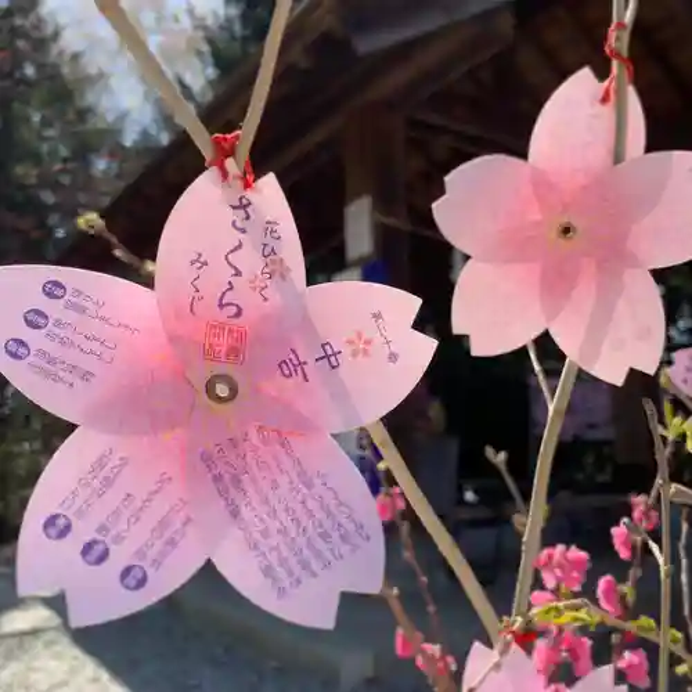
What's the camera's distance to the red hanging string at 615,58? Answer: 0.692 metres.
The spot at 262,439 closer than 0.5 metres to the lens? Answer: No.
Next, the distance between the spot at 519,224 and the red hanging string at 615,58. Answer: 0.093 metres.
